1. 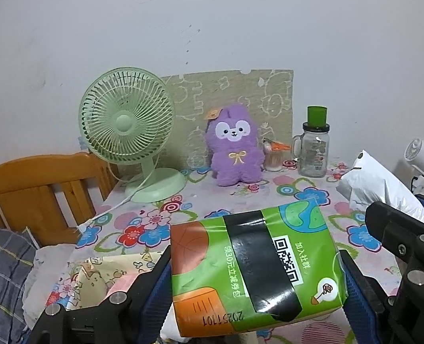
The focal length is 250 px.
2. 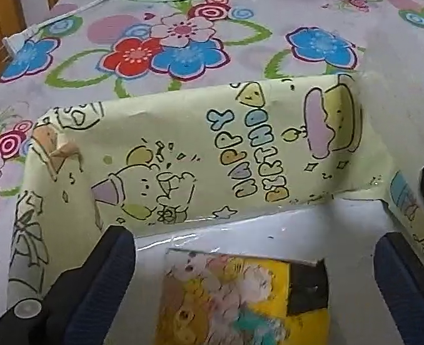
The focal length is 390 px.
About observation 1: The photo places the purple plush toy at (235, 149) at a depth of 61.2 cm.
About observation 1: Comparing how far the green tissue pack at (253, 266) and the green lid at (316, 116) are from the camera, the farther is the green lid.
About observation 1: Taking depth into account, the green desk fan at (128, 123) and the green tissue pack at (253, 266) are 44.5 cm apart.
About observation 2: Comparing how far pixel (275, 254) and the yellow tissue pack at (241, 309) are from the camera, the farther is pixel (275, 254).
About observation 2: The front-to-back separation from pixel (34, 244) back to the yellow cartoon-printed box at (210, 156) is 6.6 cm.
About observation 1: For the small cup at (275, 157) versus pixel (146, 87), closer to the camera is pixel (146, 87).
